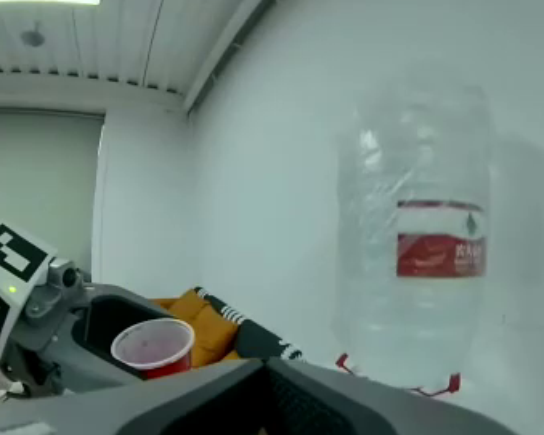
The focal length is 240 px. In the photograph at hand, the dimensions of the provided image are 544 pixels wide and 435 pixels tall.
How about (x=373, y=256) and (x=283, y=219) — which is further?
(x=283, y=219)

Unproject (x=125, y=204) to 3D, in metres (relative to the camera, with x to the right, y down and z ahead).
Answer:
(-1.653, -0.168, 2.530)

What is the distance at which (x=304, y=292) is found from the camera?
3.365 feet

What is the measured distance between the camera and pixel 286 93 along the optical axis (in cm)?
127.8

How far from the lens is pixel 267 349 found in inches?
41.40

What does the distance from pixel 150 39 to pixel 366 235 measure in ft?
8.765

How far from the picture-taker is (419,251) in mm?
297

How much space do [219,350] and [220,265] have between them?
724mm

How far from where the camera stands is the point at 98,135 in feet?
8.510

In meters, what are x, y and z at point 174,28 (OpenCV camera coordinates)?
(-0.858, -1.710, 1.825)

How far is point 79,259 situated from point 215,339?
228.7 cm

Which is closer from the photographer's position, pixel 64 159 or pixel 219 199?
pixel 219 199

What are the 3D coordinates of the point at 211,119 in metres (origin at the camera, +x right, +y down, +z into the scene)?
(-0.615, -1.004, 2.384)

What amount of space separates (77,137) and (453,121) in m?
3.517

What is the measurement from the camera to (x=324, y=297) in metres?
0.916

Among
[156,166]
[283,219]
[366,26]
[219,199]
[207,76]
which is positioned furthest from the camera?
[156,166]

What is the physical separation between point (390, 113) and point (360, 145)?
0.223 ft

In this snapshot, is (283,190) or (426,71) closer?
(426,71)

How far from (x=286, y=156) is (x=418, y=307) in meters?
1.041

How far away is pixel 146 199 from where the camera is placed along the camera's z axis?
2.642 meters

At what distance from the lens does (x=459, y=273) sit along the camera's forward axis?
0.924 ft

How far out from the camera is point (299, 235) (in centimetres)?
109.3

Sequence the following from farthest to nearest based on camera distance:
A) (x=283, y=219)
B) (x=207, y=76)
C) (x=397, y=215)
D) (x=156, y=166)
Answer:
(x=156, y=166) → (x=207, y=76) → (x=283, y=219) → (x=397, y=215)
